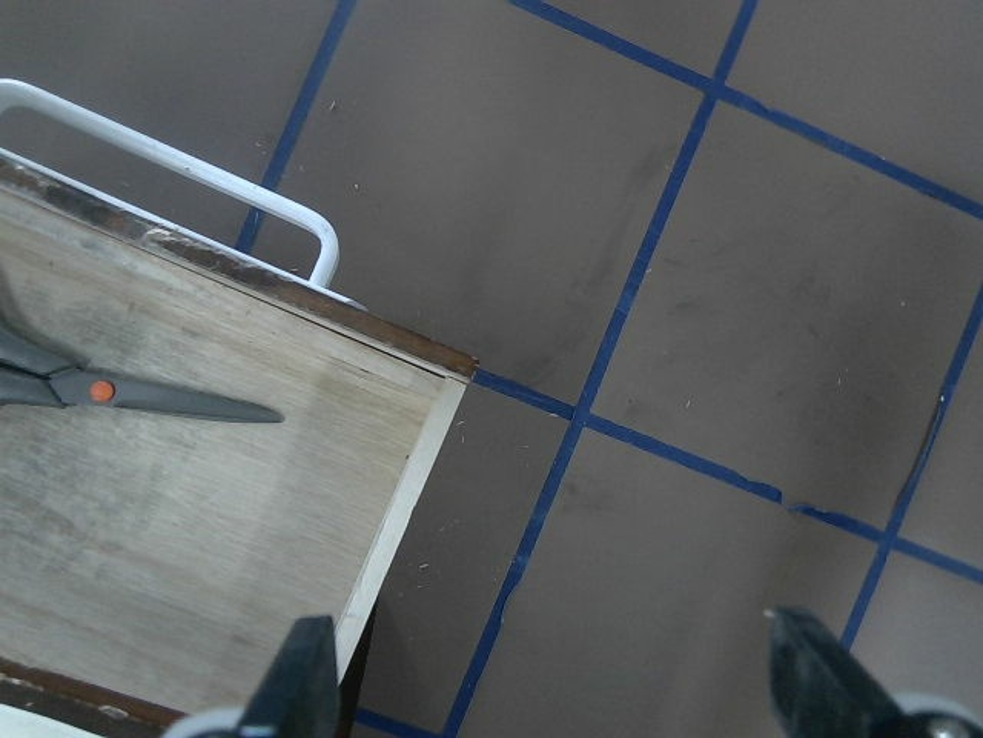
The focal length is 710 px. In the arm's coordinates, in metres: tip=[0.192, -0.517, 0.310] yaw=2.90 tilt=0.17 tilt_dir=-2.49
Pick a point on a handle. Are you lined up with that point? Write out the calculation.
Handle: pixel (19, 93)
Where the gripper would land: (469, 471)
Gap right in the image ≈ -0.197 m
Gap up in the image ≈ 0.184 m
Image right, in the arm's axes = (cos(yaw), sin(yaw)) = (cos(2.90), sin(2.90)) = (-0.971, 0.239)
Image up, in the arm's axes = (-sin(yaw), cos(yaw)) = (-0.239, -0.971)
Move = gap right × image right + gap up × image up = -0.197 × (-0.971, 0.239) + 0.184 × (-0.239, -0.971) = (0.147, -0.226) m
Goal = tip + move = (0.192, -0.517) + (0.147, -0.226) = (0.339, -0.743) m
Distance to move = √(0.147² + (-0.226)²) = 0.270 m
Lined up (within 0.02 m)? 0.270 ≥ 0.02, so no
